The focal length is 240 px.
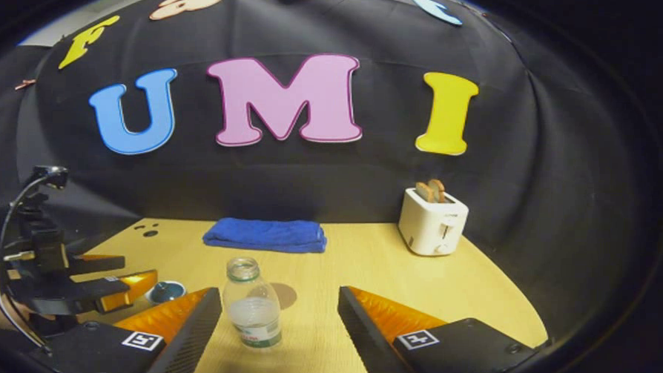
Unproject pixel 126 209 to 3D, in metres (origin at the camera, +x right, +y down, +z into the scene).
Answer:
(-0.732, 0.065, 0.652)

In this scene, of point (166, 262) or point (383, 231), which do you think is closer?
point (166, 262)

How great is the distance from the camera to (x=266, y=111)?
1.967 feet

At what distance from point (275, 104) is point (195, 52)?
0.293 meters

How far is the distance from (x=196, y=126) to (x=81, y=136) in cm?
47.0

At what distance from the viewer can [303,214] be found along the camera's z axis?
0.742m

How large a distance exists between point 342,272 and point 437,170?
45.5cm

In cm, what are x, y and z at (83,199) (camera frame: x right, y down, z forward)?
(-88.5, 0.2, 54.2)

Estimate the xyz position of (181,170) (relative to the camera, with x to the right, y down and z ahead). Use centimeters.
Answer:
(-44.7, -7.3, 64.2)

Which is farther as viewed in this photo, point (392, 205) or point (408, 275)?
point (392, 205)

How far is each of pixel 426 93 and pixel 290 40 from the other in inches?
15.34

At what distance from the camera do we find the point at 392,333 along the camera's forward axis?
0.086 metres

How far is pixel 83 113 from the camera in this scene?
47.1 centimetres

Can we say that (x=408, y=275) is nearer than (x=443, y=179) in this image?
Yes

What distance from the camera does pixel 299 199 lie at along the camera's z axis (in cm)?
71.9

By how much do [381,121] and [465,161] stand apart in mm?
316

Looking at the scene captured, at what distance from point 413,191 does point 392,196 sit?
6.7 cm

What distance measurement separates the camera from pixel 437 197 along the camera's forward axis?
637 mm

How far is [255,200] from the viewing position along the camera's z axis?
709 millimetres

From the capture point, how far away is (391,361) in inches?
2.57

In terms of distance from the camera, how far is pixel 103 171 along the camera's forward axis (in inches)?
22.32
